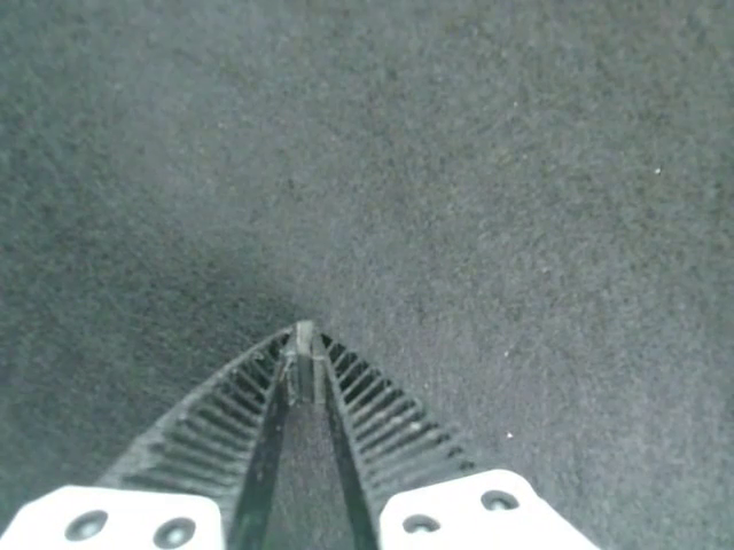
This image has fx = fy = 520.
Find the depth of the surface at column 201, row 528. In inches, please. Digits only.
2.8
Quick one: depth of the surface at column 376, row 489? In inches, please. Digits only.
3.3
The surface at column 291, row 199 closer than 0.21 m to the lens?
Yes
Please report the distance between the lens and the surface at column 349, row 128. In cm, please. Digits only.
15.2
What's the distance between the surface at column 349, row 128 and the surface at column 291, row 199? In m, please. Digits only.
0.027
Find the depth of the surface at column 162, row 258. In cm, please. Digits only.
15.1
